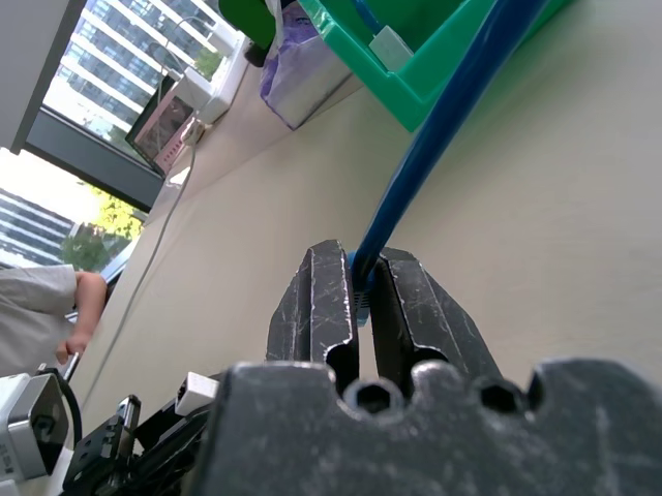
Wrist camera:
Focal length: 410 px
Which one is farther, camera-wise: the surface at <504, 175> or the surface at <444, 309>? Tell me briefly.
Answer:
The surface at <504, 175>, I'd say.
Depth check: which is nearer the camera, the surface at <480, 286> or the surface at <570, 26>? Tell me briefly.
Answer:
Going with the surface at <480, 286>.
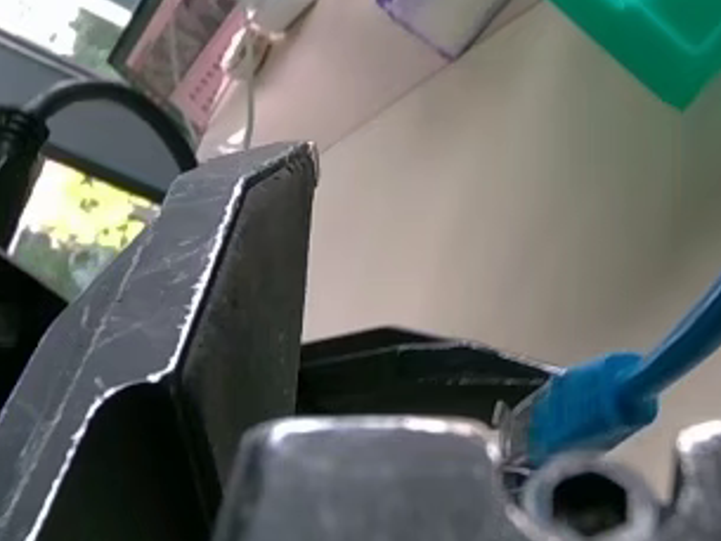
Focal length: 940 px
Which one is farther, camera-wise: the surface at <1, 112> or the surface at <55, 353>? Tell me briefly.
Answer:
The surface at <1, 112>, I'd say.
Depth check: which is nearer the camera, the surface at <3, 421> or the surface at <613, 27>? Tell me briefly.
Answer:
Going with the surface at <3, 421>.
